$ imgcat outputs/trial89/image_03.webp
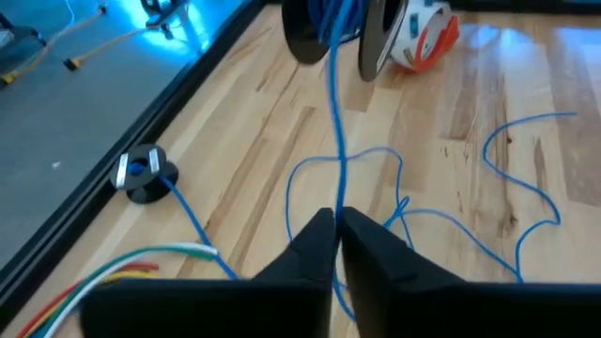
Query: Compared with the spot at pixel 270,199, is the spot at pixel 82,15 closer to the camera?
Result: No
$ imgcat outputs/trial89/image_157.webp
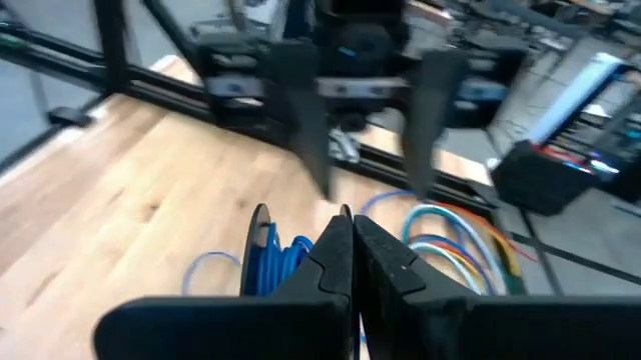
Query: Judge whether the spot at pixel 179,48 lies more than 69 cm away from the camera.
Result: No
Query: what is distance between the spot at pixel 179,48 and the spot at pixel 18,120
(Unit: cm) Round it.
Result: 25
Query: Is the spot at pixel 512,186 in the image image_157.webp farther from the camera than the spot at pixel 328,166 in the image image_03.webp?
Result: Yes
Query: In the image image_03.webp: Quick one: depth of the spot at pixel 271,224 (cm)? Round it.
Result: 33
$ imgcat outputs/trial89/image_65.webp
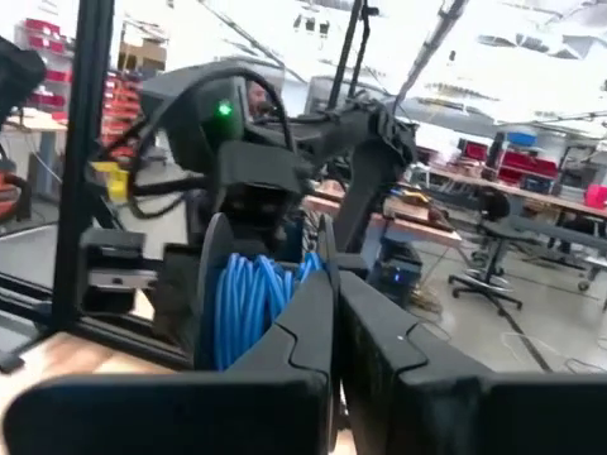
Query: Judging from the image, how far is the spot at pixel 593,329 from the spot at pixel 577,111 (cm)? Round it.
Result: 254
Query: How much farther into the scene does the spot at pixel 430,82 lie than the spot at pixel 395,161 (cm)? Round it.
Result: 439
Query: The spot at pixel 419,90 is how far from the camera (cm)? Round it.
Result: 497
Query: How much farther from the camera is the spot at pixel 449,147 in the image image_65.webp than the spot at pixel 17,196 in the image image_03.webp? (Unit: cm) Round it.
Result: 326
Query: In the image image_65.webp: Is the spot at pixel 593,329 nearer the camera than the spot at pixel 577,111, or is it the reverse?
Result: spot at pixel 593,329
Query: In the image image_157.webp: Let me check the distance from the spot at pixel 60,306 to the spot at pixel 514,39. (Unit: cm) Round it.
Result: 45
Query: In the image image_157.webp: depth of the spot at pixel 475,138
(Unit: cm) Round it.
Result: 260
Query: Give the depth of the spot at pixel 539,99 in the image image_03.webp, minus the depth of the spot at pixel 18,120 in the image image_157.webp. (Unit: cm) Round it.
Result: -9
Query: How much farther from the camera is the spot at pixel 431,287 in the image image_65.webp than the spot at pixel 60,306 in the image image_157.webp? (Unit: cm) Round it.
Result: 327
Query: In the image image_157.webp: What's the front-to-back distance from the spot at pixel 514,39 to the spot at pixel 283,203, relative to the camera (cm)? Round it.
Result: 33
